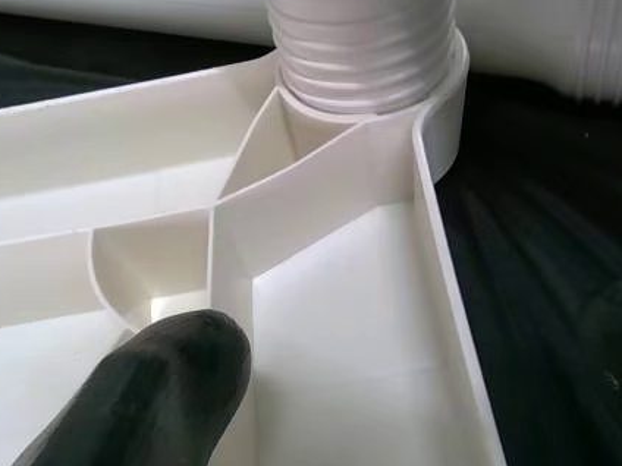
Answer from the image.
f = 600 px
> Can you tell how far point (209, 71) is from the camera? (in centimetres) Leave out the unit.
18.2
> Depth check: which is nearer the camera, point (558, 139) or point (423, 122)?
point (423, 122)
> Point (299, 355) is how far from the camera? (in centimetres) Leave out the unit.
15.1
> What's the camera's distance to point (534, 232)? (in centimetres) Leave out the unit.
16.6
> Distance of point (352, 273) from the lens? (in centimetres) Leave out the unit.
16.5
